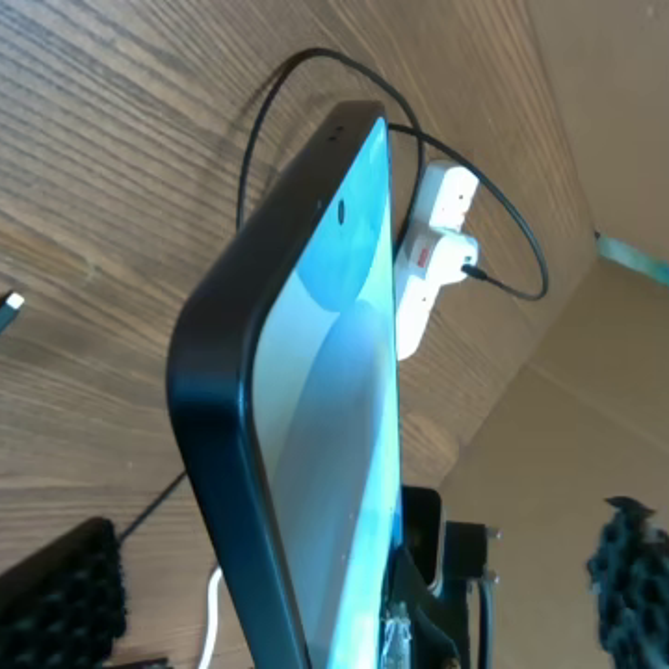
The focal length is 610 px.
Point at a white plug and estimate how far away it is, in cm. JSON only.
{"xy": [441, 249], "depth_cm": 54.3}
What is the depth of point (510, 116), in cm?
61.2
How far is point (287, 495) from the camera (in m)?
0.07
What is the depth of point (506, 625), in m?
0.89
